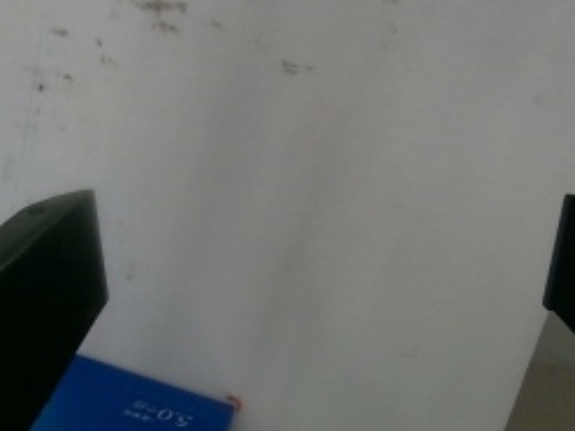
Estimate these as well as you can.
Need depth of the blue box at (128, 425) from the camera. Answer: Roughly 25.3 centimetres from the viewpoint.
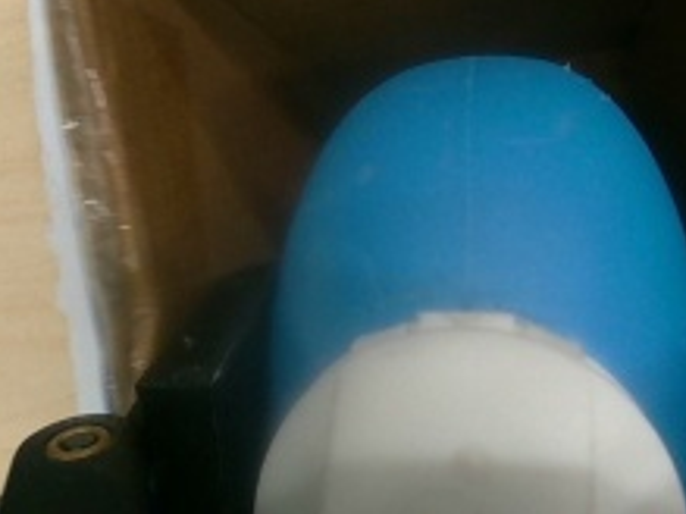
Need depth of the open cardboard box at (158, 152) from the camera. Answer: Roughly 10.4 centimetres from the viewpoint.
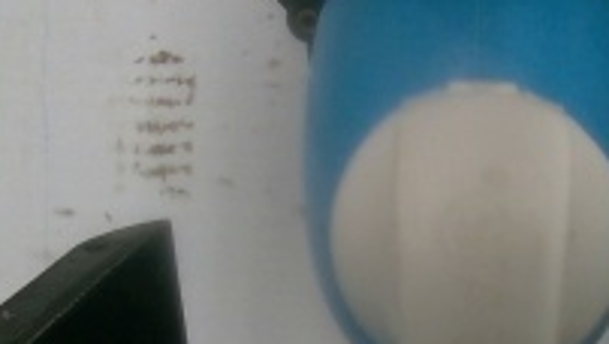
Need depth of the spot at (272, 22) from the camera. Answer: Roughly 33.4 centimetres from the viewpoint.
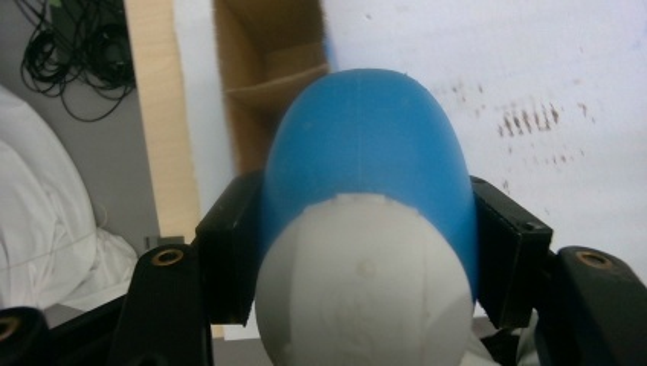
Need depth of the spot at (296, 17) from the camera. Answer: Roughly 37.8 centimetres from the viewpoint.
